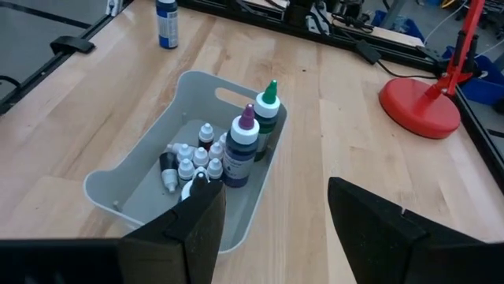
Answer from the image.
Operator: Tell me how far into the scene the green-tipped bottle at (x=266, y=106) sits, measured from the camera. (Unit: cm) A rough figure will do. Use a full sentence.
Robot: The distance from the camera to the green-tipped bottle at (x=266, y=106) is 27 cm.
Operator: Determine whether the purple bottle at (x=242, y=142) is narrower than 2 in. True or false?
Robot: True
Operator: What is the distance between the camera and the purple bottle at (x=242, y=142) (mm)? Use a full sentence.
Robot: The purple bottle at (x=242, y=142) appears at a camera distance of 253 mm.
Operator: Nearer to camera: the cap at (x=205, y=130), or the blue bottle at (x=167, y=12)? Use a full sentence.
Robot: Of the cap at (x=205, y=130) and the blue bottle at (x=167, y=12), the camera is closer to the cap.
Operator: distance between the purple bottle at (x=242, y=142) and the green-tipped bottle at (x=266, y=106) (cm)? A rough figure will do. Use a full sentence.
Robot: The real-world distance between the purple bottle at (x=242, y=142) and the green-tipped bottle at (x=266, y=106) is approximately 5 cm.
